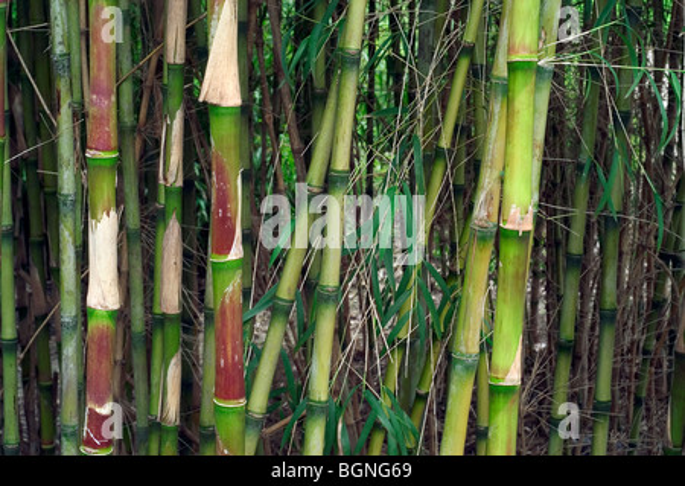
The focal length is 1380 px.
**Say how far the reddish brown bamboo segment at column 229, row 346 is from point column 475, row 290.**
approx. 1.3 ft

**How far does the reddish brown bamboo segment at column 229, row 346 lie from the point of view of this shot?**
approx. 7.0 ft

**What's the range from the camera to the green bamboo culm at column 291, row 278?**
approx. 7.6 ft

